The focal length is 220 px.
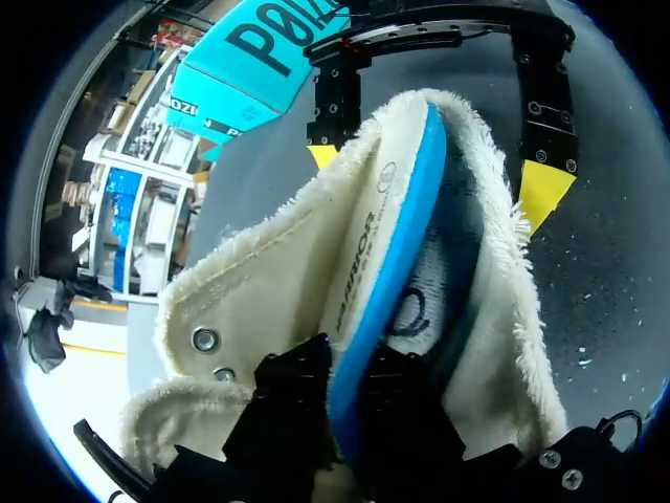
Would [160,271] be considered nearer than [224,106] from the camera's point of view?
No

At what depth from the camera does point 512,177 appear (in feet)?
0.266

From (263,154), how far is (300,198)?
22.1 cm

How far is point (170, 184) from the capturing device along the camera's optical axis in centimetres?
140.9

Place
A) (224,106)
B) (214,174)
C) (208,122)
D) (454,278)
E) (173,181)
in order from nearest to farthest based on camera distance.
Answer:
(454,278)
(224,106)
(208,122)
(214,174)
(173,181)

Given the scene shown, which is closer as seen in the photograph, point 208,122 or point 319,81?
point 319,81

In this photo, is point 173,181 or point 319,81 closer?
point 319,81

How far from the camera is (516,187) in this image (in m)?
0.080

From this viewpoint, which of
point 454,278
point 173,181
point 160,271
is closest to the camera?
point 454,278

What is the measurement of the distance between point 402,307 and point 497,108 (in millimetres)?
133

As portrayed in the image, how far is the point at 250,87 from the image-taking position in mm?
182

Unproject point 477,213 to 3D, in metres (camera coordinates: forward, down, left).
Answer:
(0.085, -0.020, -0.062)

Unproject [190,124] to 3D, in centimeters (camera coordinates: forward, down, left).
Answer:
(27.9, -24.3, 27.6)

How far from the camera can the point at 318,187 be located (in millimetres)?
71

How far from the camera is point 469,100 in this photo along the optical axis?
0.315 ft

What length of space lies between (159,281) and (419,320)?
7.827 ft

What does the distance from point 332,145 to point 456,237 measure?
0.072 m

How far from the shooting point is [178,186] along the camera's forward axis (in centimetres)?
147.7

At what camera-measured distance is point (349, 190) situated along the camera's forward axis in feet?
0.251

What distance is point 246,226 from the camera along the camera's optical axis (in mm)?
234

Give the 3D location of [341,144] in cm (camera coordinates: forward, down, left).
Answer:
(9.3, -5.2, 0.0)

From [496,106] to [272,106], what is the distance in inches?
9.40

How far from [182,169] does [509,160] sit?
2.122 meters
